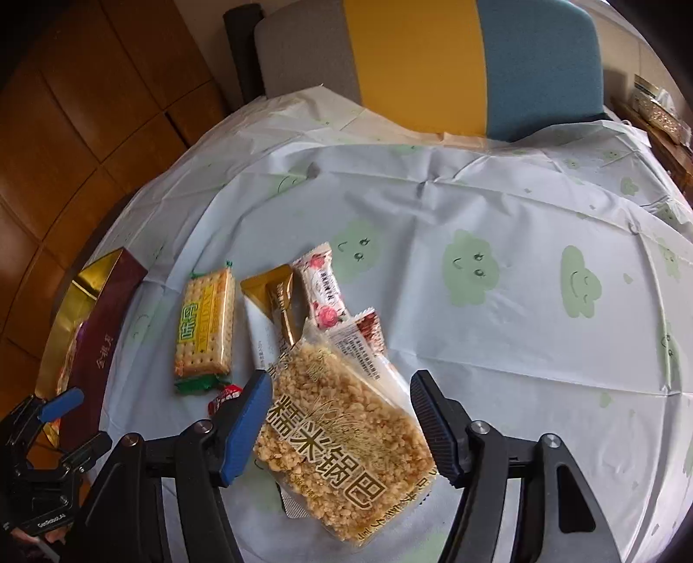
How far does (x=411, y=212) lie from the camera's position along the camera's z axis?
0.707ft

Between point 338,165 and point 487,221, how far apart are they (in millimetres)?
171

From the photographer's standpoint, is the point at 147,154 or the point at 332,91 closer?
the point at 332,91

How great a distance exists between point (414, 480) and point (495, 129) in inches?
32.24

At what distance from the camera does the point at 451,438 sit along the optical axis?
73 millimetres

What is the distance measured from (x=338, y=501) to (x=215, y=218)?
0.300m

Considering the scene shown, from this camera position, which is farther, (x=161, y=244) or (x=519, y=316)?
(x=161, y=244)

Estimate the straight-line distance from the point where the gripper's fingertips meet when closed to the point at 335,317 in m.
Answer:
0.052

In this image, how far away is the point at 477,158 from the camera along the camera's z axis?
235mm

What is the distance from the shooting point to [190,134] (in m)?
0.944

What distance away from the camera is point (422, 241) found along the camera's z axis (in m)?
0.198

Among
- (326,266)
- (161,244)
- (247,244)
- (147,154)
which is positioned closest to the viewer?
(326,266)

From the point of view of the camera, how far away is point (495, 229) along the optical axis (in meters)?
0.188

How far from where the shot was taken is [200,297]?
0.650 feet

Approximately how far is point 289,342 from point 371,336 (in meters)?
0.052

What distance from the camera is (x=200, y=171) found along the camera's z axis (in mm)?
416

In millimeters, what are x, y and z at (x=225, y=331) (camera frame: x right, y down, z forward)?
(-83, 21, 180)

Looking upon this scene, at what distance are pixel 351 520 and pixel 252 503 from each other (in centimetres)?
7.2

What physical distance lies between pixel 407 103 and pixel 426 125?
0.289ft

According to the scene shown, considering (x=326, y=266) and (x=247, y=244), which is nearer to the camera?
(x=326, y=266)

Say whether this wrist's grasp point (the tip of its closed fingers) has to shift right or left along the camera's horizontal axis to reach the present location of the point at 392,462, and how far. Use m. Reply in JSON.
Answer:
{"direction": "right", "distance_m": 0.023}

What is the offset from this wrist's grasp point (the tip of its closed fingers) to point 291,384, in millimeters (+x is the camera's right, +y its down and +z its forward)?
(-26, 5, 1)

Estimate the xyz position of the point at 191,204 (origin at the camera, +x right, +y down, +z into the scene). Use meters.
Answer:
(-0.228, -0.150, 0.341)

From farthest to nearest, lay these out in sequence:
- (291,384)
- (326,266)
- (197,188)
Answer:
(197,188), (326,266), (291,384)

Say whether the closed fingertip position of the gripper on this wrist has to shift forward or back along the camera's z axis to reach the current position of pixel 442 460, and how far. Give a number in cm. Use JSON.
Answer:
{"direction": "back", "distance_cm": 5.6}

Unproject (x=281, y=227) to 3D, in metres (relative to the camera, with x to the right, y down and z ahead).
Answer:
(-0.057, -0.072, 0.244)

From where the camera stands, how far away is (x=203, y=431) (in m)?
0.065
